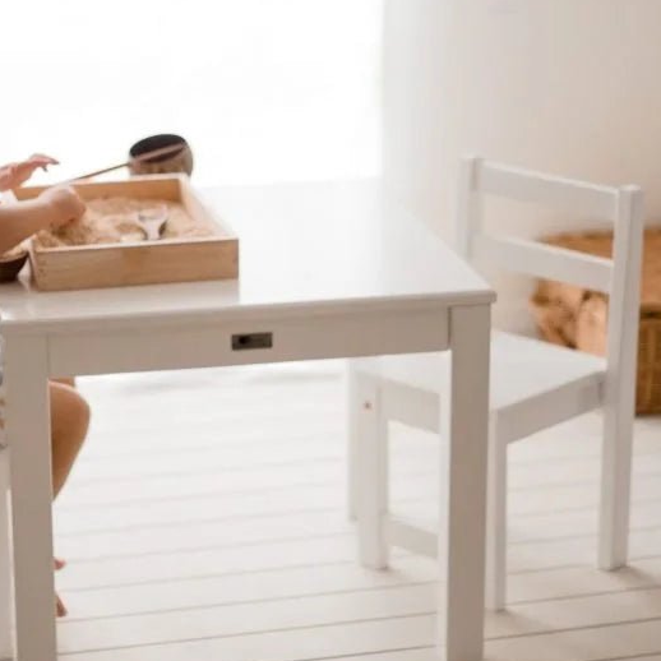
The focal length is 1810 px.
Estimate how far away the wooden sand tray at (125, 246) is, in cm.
243.8
